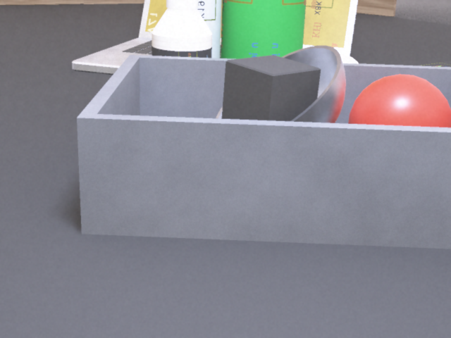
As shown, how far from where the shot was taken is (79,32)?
3.815ft

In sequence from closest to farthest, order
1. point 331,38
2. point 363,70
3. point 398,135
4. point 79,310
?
point 79,310
point 398,135
point 363,70
point 331,38

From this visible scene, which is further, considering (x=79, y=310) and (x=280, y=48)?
(x=280, y=48)

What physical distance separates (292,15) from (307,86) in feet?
0.853

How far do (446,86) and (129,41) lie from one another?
559 mm

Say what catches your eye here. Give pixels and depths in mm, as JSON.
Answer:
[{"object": "block", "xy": [268, 88], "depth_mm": 436}]

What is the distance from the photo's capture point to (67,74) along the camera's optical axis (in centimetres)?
84.9

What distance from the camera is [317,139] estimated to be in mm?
403

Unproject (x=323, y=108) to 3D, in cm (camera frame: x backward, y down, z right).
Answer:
(-43.9, -3.9, 6.3)

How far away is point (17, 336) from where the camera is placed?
0.321 meters

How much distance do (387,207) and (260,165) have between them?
8.2 centimetres

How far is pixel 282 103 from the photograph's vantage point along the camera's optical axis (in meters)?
0.445

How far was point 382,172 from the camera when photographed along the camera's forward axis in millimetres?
409

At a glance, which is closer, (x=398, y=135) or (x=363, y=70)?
(x=398, y=135)

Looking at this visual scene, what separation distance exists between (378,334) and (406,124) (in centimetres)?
20.4

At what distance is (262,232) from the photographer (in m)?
0.424

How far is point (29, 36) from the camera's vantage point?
110.6 cm

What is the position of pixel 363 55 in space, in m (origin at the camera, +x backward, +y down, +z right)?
(-1.046, -0.173, 0.210)
